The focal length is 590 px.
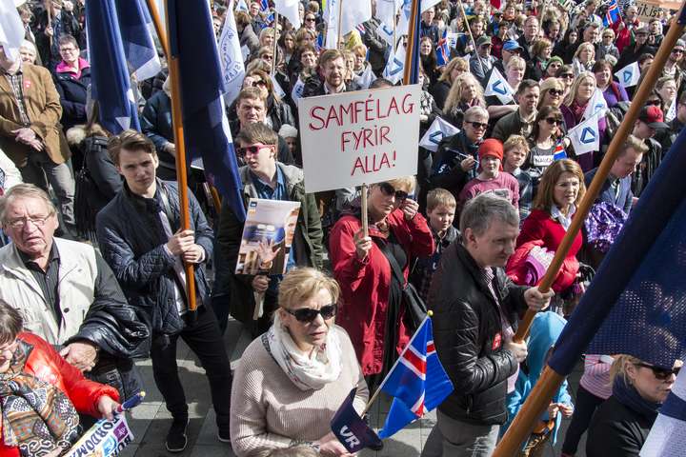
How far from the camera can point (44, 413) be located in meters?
2.26

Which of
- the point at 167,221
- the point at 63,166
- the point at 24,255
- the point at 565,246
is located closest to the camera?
the point at 565,246

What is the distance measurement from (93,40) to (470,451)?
3.40 meters

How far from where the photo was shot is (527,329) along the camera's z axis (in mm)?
2754

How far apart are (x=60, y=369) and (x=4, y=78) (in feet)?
13.2

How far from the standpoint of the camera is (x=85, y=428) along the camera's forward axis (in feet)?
8.27

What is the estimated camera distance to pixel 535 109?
227 inches

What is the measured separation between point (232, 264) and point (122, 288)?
799 millimetres

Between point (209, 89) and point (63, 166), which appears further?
point (63, 166)

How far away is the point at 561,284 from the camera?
3.80 m

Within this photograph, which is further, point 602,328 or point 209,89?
point 209,89

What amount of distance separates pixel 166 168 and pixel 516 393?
379 centimetres

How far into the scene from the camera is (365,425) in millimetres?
2070

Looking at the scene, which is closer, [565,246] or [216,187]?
[565,246]

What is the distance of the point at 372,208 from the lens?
3.53m

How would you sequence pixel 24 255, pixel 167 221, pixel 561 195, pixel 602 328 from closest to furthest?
pixel 602 328
pixel 24 255
pixel 167 221
pixel 561 195

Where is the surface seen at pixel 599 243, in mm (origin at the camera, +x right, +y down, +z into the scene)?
(1842, 106, 4223)

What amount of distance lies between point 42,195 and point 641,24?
1662cm

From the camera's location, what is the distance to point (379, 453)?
12.1 ft

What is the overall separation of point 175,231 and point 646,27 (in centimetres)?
1099

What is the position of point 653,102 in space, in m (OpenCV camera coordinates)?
(3.63, -1.48, 6.88)

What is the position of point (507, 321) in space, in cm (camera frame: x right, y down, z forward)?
(78, 44, 278)

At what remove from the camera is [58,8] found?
11266mm
